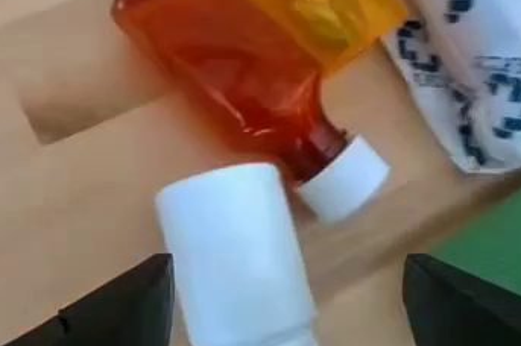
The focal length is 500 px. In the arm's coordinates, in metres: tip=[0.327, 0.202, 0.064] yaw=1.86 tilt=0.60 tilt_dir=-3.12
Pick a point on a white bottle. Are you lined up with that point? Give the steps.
White bottle: pixel (240, 286)
Spot straight below the gripper: (251, 279)
Offset right in the picture ≈ -0.004 m
Offset up in the picture ≈ -0.002 m
Picture right, in the arm's axes = (cos(yaw), sin(yaw)) = (cos(1.86), sin(1.86)) = (-0.285, 0.958)
Picture up, in the arm's axes = (-sin(yaw), cos(yaw)) = (-0.958, -0.285)
Move = offset right × picture right + offset up × picture up = -0.004 × (-0.285, 0.958) + (-0.002) × (-0.958, -0.285) = (0.003, -0.003) m
New position = tip + move = (0.327, 0.202) + (0.003, -0.003) = (0.330, 0.199) m
Length of the move = √(0.003² + (-0.003)²) = 0.004 m
Lined up (within 0.02 m)? 0.004 < 0.02, so yes
